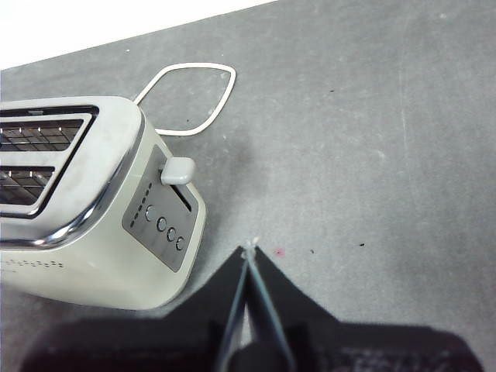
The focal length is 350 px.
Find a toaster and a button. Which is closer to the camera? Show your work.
Toaster: at (102, 211), depth ≈ 25.3 cm
Button: at (160, 224), depth ≈ 31.5 cm
Comparison: 25.3 < 31.5
Closer: toaster
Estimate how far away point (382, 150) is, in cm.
43.2
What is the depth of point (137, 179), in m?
0.283
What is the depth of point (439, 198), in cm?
38.1
